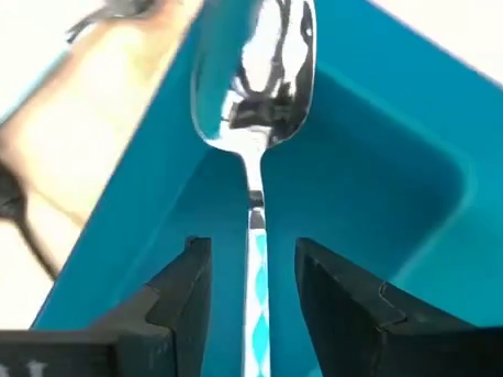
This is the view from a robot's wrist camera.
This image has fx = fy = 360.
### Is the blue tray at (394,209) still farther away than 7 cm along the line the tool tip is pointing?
no

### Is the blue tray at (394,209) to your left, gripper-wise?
no

